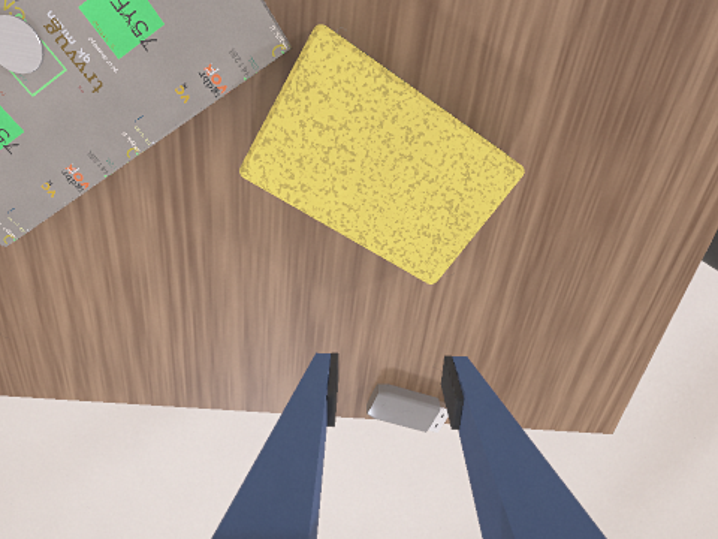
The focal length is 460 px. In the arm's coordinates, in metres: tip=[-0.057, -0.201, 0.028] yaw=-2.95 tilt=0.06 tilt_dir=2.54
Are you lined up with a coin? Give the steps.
Coin: pixel (14, 44)
Going straight down, the gripper lands at: (371, 236)
Gap right in the image ~ -0.145 m
Gap up in the image ~ 0.077 m
Image right, in the arm's axes = (cos(yaw), sin(yaw)) = (cos(-2.95), sin(-2.95)) = (-0.982, -0.190)
Image up, in the arm's axes = (-sin(yaw), cos(yaw)) = (0.190, -0.982)
Move = gap right * image right + gap up * image up = -0.145 * (-0.982, -0.190) + 0.077 * (0.190, -0.982) = (0.157, -0.048) m
Target = tip + move = (-0.057, -0.201) + (0.157, -0.048) = (0.100, -0.249) m
Length of the move = sqrt(0.157**2 + (-0.048)**2) = 0.164 m
Lined up (within 0.02 m)? 0.164 >= 0.02, so no
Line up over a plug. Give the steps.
Plug: pixel (406, 407)
Going straight down, the gripper lands at: (371, 236)
Gap right in the image ~ 0.026 m
Gap up in the image ~ -0.121 m
Image right, in the arm's axes = (cos(yaw), sin(yaw)) = (cos(-2.95), sin(-2.95)) = (-0.982, -0.190)
Image up, in the arm's axes = (-sin(yaw), cos(yaw)) = (0.190, -0.982)
Move = gap right * image right + gap up * image up = 0.026 * (-0.982, -0.190) + (-0.121) * (0.190, -0.982) = (-0.049, 0.114) m
Target = tip + move = (-0.057, -0.201) + (-0.049, 0.114) = (-0.106, -0.087) m
Length of the move = sqrt((-0.049)**2 + 0.114**2) = 0.124 m
Lined up already (within 0.02 m)? 0.124 >= 0.02, so no
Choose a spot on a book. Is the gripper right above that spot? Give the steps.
Book: pixel (60, 107)
Going straight down, the gripper lands at: (371, 236)
Gap right in the image ~ -0.134 m
Gap up in the image ~ 0.053 m
Image right, in the arm's axes = (cos(yaw), sin(yaw)) = (cos(-2.95), sin(-2.95)) = (-0.982, -0.190)
Image up, in the arm's axes = (-sin(yaw), cos(yaw)) = (0.190, -0.982)
Move = gap right * image right + gap up * image up = -0.134 * (-0.982, -0.190) + 0.053 * (0.190, -0.982) = (0.142, -0.027) m
Target = tip + move = (-0.057, -0.201) + (0.142, -0.027) = (0.085, -0.228) m
Length of the move = sqrt(0.142**2 + (-0.027)**2) = 0.145 m
Lined up (within 0.02 m)? 0.145 >= 0.02, so no
